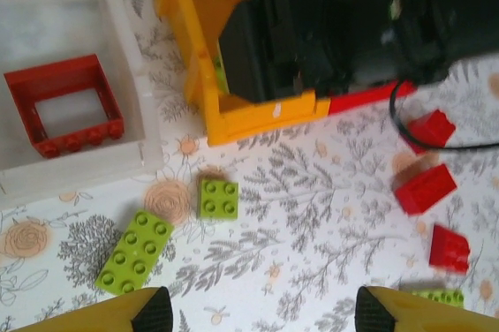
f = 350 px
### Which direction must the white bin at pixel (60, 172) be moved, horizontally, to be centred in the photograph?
right

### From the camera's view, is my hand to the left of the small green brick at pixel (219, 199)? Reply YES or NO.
NO

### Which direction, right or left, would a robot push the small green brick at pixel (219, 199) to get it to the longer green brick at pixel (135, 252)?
left

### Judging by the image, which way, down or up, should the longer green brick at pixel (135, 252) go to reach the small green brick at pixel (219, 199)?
up

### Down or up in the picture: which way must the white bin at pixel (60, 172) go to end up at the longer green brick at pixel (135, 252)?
down

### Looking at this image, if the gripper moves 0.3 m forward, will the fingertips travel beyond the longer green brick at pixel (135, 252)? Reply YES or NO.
YES

